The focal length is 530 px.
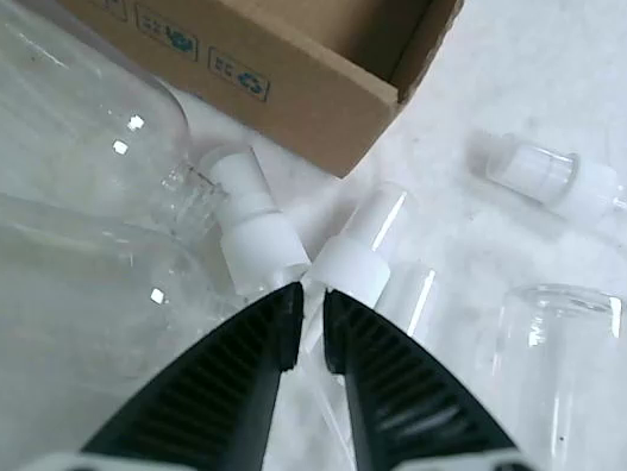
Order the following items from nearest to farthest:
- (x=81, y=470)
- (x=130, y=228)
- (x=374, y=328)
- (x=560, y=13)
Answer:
(x=81, y=470), (x=374, y=328), (x=130, y=228), (x=560, y=13)

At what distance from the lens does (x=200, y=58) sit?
14.9cm

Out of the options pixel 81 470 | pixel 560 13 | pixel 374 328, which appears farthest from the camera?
pixel 560 13

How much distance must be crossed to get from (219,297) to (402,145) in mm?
82

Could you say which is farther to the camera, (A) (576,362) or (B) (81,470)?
(A) (576,362)

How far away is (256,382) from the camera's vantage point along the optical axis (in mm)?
102

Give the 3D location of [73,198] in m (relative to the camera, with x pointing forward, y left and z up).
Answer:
(0.158, 0.069, 0.011)

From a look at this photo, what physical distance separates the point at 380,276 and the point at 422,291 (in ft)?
0.07

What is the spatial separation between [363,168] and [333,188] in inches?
0.53

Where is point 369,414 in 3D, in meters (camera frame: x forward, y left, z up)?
(0.092, -0.010, -0.031)

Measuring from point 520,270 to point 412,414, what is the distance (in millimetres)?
107

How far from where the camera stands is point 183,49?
0.488 ft

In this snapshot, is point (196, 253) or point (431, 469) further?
point (196, 253)

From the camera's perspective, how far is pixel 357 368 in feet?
0.34

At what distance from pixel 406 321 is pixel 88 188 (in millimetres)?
102

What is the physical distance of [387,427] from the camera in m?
0.09

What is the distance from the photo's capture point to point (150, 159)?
16.6 centimetres

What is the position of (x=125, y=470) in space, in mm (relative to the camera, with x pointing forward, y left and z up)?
(76, 26, -33)

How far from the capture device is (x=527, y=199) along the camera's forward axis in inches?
7.48

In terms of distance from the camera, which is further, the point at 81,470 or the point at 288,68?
the point at 288,68

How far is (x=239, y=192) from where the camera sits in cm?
15.4

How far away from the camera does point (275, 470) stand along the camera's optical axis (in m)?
0.15

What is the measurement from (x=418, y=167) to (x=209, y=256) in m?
0.08
